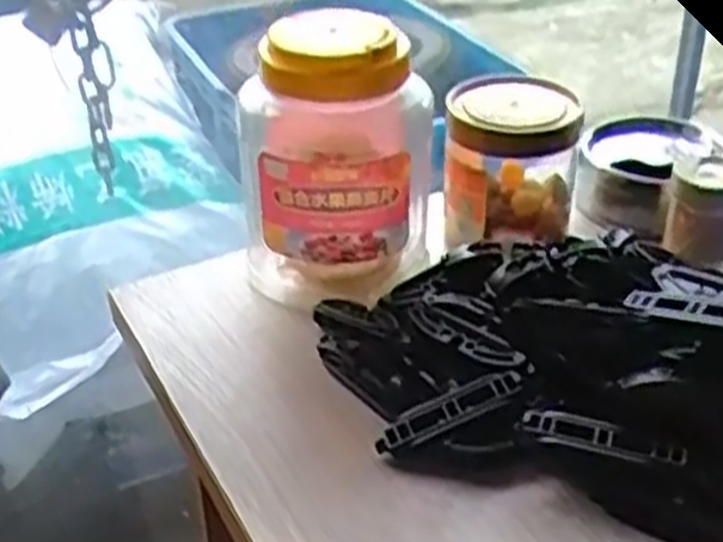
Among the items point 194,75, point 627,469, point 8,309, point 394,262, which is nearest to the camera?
point 627,469

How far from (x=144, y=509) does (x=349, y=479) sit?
0.833 meters

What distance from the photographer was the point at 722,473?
0.439 m

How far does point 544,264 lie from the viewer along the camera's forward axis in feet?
1.873

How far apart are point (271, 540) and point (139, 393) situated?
2.337 feet

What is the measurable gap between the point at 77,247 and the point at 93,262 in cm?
2.6

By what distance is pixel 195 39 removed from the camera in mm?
1586

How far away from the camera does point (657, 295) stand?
50.4 cm

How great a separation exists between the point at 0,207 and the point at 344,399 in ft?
2.611

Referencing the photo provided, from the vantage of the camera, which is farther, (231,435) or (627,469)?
(231,435)

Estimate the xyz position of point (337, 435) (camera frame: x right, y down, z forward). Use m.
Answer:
(-0.013, 0.088, 0.511)

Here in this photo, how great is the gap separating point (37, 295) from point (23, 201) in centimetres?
14.8

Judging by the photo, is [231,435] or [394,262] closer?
[231,435]

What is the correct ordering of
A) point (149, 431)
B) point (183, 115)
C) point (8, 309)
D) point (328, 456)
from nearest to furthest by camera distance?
point (328, 456) < point (8, 309) < point (149, 431) < point (183, 115)

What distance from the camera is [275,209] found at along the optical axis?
1.854 ft

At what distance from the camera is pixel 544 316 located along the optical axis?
20.75 inches

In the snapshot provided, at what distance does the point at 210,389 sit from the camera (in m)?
0.545

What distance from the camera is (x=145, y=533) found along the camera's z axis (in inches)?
49.78

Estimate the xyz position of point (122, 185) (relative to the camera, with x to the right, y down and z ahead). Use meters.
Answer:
(-0.299, -0.107, 1.192)

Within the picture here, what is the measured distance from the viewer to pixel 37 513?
113.7 cm

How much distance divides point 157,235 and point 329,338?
2.156 ft

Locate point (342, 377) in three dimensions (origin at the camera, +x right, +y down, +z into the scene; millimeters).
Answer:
(-11, 60, 538)

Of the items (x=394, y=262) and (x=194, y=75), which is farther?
(x=194, y=75)
